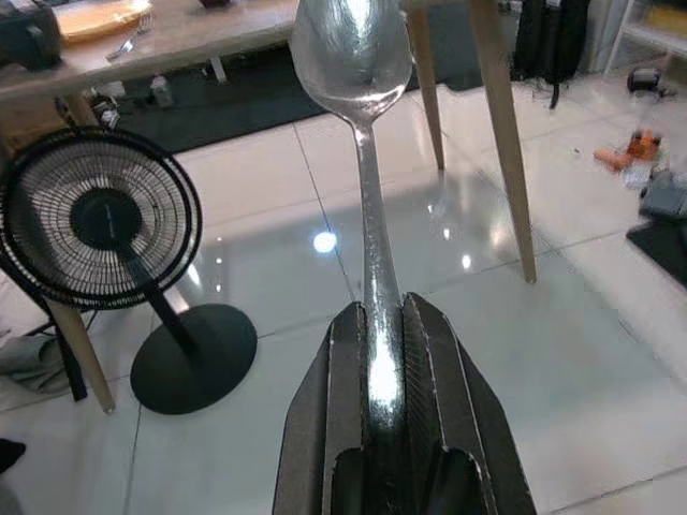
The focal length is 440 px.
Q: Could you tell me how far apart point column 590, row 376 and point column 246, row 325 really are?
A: approximately 753 mm
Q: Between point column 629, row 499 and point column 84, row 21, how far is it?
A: approximately 1147 mm
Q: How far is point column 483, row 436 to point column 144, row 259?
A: approximately 813 mm
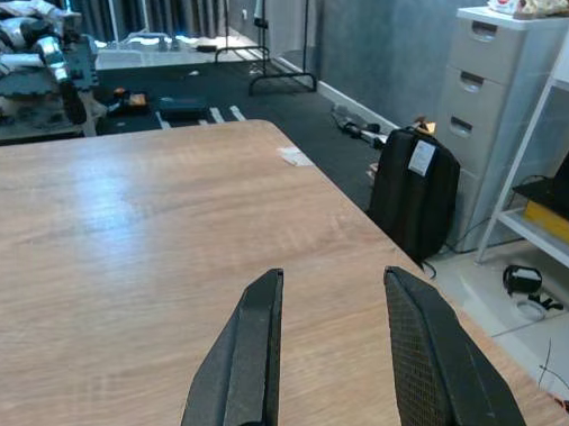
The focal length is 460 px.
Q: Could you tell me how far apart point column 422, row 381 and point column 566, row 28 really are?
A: approximately 1433 mm
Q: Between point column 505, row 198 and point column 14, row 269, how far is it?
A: approximately 1339 mm
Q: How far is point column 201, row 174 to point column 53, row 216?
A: approximately 154 mm
